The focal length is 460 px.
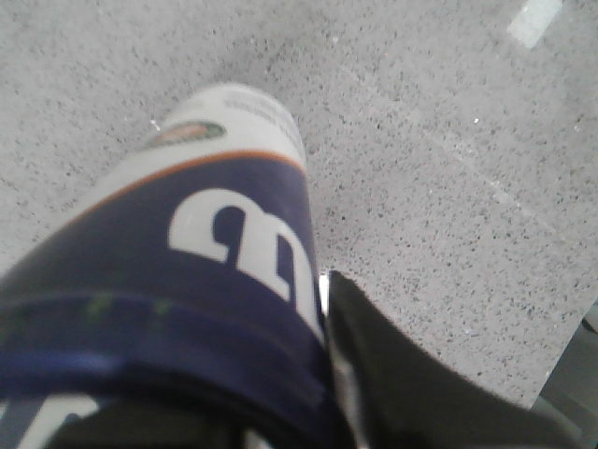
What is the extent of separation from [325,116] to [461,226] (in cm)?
10.9

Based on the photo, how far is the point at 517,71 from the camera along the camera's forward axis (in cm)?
30.5

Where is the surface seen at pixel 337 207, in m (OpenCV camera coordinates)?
(0.023, 0.002, 0.277)

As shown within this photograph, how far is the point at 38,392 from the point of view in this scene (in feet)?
0.236

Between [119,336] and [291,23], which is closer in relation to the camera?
[119,336]

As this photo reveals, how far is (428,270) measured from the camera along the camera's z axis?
0.280 meters

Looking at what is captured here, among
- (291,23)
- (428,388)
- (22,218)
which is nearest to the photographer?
(428,388)

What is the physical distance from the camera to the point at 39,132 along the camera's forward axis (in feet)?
0.850

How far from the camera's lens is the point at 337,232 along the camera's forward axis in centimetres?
27.5

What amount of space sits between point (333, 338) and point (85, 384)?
0.051 meters

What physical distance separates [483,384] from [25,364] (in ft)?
0.888

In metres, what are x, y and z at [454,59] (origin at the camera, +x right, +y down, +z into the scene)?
(0.101, -0.094, 0.300)

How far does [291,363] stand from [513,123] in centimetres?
27.2

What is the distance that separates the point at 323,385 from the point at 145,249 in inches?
1.69

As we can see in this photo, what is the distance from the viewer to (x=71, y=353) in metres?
0.070

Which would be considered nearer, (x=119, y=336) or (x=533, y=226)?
(x=119, y=336)

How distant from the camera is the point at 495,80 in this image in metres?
0.302

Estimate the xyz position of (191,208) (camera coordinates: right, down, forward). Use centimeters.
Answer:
(-2.4, 0.1, 10.3)

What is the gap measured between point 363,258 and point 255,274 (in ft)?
0.618

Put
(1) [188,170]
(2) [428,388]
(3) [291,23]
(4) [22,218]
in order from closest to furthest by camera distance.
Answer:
(2) [428,388] → (1) [188,170] → (4) [22,218] → (3) [291,23]

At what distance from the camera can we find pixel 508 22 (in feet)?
1.013

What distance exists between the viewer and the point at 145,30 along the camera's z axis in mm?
275

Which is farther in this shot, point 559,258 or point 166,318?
point 559,258
